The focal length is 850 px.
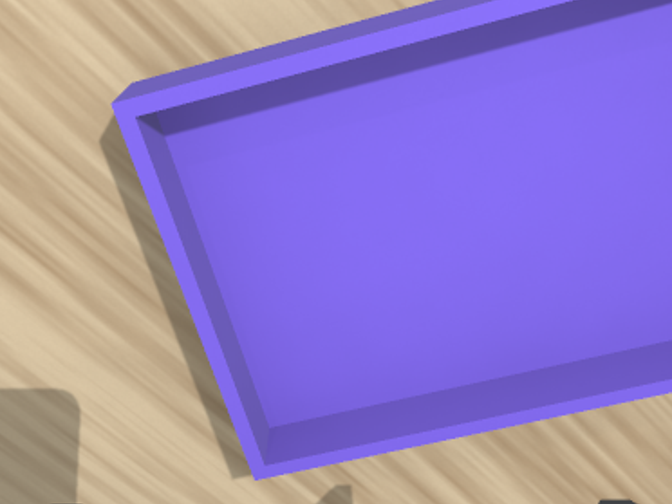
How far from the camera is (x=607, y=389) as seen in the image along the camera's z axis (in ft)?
0.665

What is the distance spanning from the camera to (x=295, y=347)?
21.5 cm

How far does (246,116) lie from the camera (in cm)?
19.1

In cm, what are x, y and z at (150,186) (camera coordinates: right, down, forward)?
(-3.9, -1.4, 18.1)

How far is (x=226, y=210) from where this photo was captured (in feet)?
0.657

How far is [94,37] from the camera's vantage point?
0.187 metres

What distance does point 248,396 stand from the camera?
0.692ft

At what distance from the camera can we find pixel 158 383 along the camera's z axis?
0.732 feet

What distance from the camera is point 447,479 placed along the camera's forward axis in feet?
0.773

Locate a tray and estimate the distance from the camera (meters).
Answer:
(490, 201), 0.199 meters
